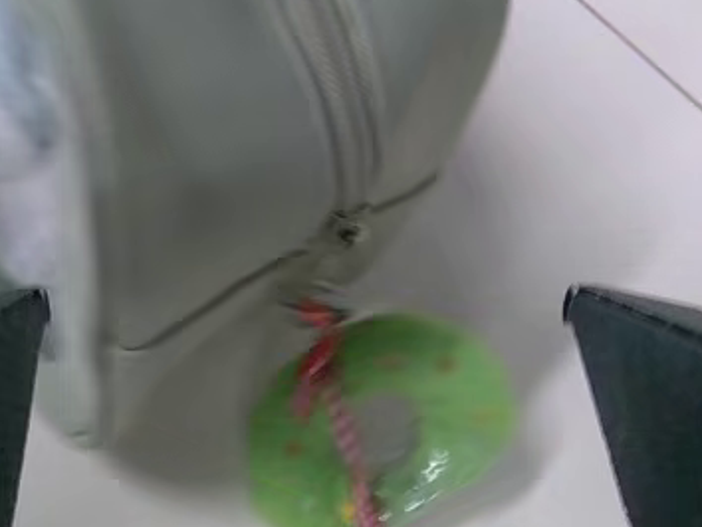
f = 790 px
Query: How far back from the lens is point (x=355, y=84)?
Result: 14.1 cm.
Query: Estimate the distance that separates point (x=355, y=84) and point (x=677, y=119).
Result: Around 22.1 cm, point to point.
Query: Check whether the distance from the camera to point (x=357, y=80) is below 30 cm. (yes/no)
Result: yes
